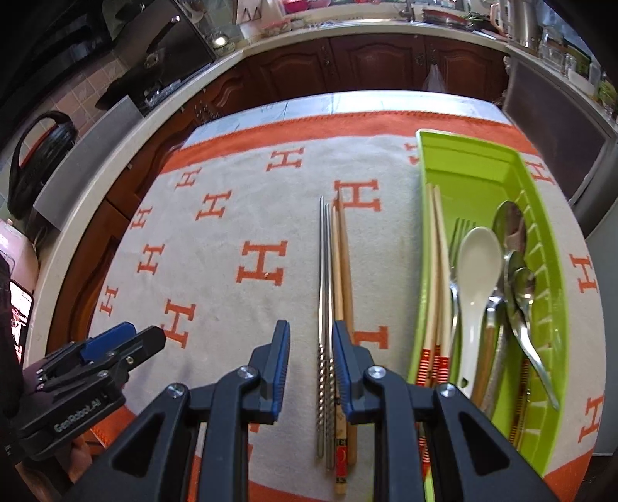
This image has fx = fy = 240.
Q: Seen from the camera, which is farther off, the spot at pixel 240,178 or the chopsticks located at 333,293? Reply in plain English.
A: The spot at pixel 240,178, I'd say.
Q: Give me the range from the camera to the spot at pixel 410,134. (Unit: cm) Roughly is fine. Reply in plain English.
A: I'd say 25 centimetres.
Q: What's the distance to the spot at pixel 274,357 from the camera position, in cm? Roughly is fine. Reply in plain English.
A: 9 centimetres, roughly.
